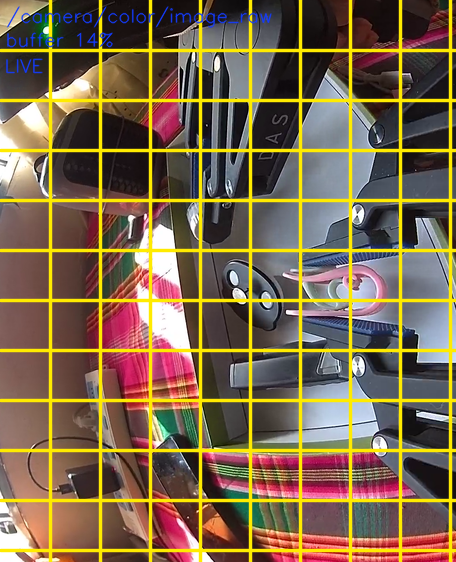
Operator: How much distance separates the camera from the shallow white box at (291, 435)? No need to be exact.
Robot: It's roughly 13 cm from the lens.
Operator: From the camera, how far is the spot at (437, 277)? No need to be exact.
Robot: It's 10 cm away.
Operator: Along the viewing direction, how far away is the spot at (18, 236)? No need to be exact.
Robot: About 38 cm from the camera.
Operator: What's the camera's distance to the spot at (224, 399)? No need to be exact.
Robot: That's 16 cm.
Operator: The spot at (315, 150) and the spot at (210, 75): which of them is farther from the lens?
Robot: The spot at (315, 150) is more distant.
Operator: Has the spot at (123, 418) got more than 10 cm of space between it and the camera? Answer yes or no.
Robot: yes
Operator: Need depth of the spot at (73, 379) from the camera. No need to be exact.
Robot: The camera is 39 cm from the spot at (73, 379).
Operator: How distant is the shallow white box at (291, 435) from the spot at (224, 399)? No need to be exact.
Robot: ~5 cm
